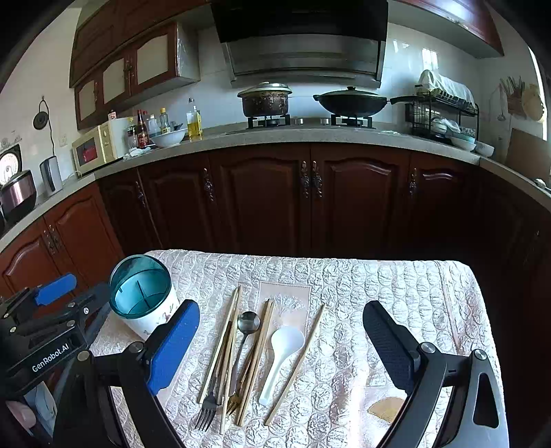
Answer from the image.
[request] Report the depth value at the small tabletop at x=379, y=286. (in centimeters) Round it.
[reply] 37 cm
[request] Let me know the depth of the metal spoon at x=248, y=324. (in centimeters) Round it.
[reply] 35 cm
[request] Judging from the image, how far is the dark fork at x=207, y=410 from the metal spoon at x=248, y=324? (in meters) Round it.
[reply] 0.17 m
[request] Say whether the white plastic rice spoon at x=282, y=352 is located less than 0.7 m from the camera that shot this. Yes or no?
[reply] Yes
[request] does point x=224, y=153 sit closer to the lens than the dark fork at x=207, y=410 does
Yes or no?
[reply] No
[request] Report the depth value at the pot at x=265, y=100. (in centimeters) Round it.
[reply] 77 cm
